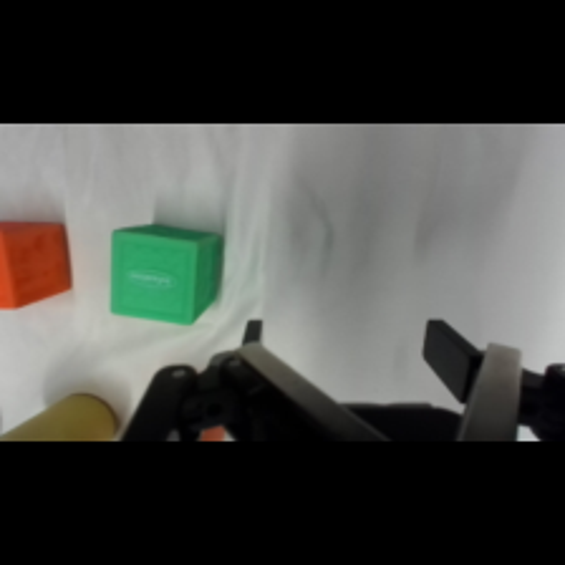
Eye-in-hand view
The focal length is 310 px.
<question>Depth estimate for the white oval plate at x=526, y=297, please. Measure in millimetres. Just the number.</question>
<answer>no white oval plate in this image</answer>
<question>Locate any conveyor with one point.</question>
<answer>not in frame</answer>
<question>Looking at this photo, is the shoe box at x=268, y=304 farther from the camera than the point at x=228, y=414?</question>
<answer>no shoe box in this image</answer>
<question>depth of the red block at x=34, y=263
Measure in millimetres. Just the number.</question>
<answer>215</answer>
